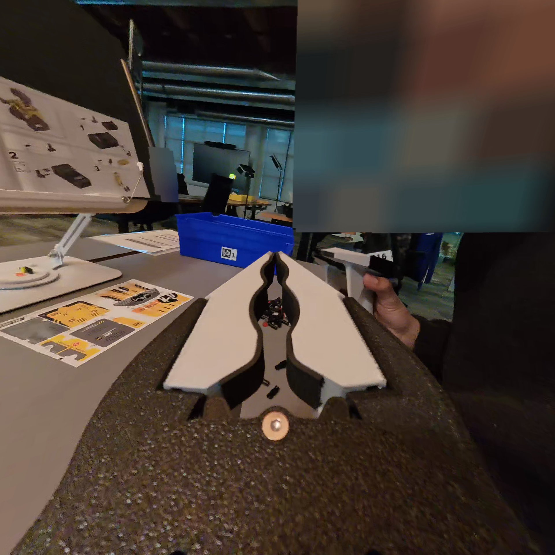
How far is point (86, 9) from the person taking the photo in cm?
347.2

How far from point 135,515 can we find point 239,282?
0.251 feet

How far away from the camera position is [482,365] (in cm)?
20.7

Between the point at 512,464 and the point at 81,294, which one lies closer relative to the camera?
the point at 512,464

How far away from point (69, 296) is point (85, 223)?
12.2 cm

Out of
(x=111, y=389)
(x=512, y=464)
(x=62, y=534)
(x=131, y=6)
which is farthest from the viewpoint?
(x=131, y=6)

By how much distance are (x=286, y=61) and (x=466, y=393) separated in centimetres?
530.7

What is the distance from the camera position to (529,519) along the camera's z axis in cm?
15.3

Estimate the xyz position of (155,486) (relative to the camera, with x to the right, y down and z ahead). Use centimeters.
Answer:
(-2.2, 3.9, 4.3)

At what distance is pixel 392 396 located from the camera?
62 mm

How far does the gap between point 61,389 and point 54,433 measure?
4.4 centimetres

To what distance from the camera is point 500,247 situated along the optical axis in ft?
0.656

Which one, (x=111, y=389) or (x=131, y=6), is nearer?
(x=111, y=389)

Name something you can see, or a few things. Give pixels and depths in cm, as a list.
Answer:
- paper sheet [144,240]: 68.5 cm
- blue bin [234,236]: 56.7 cm
- grey table [173,274]: 48.6 cm
- open instruction booklet [60,141]: 30.8 cm
- yellow-and-grey sticker sheet [96,321]: 29.5 cm

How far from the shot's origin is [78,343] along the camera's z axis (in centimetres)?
25.4

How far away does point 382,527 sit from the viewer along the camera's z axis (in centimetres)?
3.9

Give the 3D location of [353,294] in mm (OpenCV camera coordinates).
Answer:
(92, 21, 282)

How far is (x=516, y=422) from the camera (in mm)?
166
